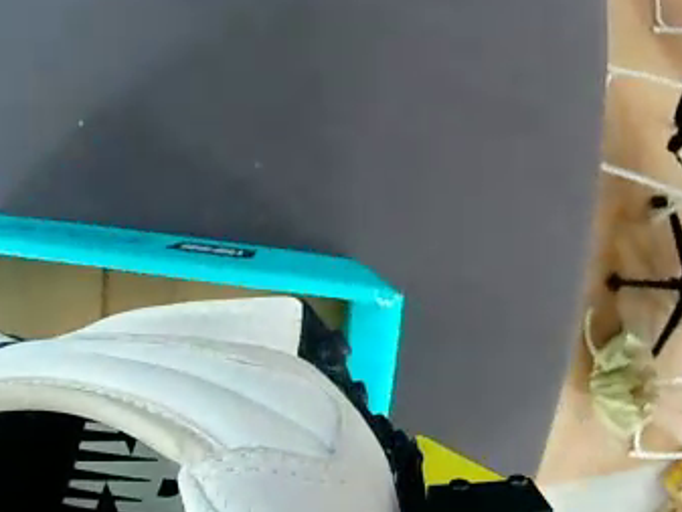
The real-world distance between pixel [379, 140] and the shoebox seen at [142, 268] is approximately 22.2 cm.
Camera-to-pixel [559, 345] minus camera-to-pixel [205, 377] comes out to 30.8 cm.
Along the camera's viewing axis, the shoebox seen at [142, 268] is 20.2 cm out.
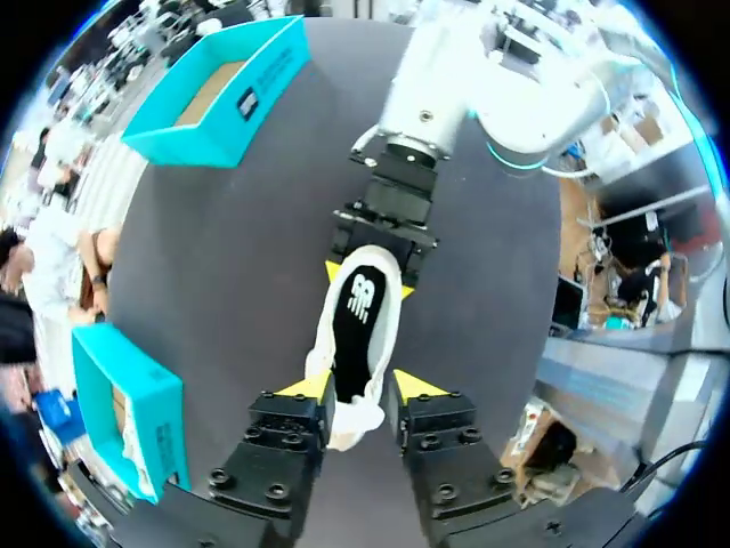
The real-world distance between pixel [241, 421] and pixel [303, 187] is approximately 42.0 cm.
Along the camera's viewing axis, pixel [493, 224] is 36.4 cm out.
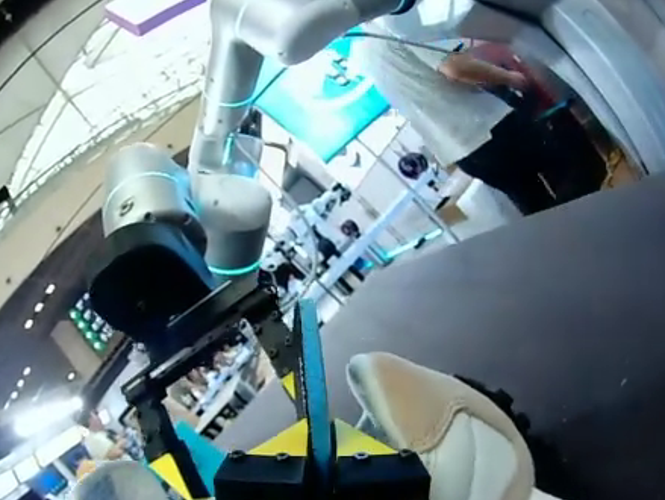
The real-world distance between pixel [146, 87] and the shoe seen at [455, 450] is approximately 648.3 cm.
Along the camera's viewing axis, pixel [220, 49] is 42.2 cm out.
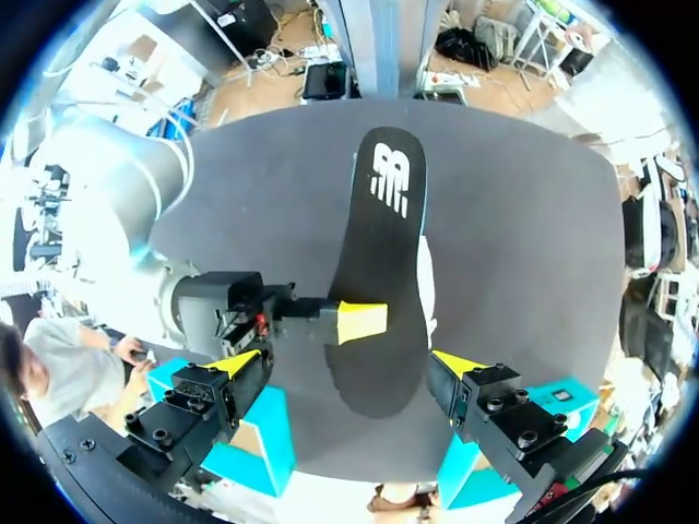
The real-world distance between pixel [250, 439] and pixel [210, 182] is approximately 70.2 cm.
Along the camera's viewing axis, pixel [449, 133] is 38.3 cm out.
